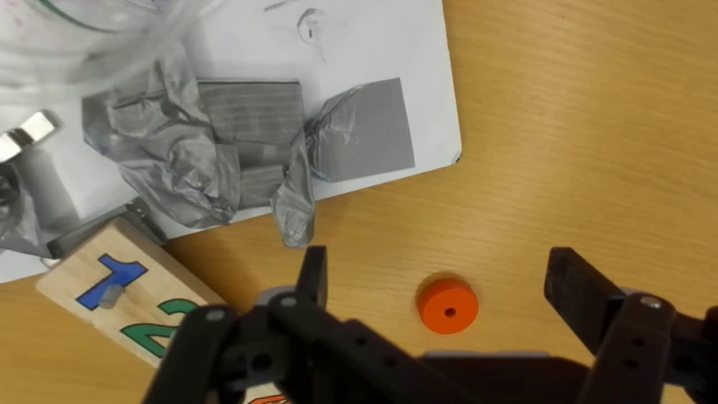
| the wooden plank at column 120, row 260 depth from viewpoint | 198 mm |
| true width of the orange token | 36 mm |
| the orange token depth (from camera) | 254 mm |
| distance between the wooden plank at column 120, row 260 and the orange token at column 447, row 302 | 181 mm |
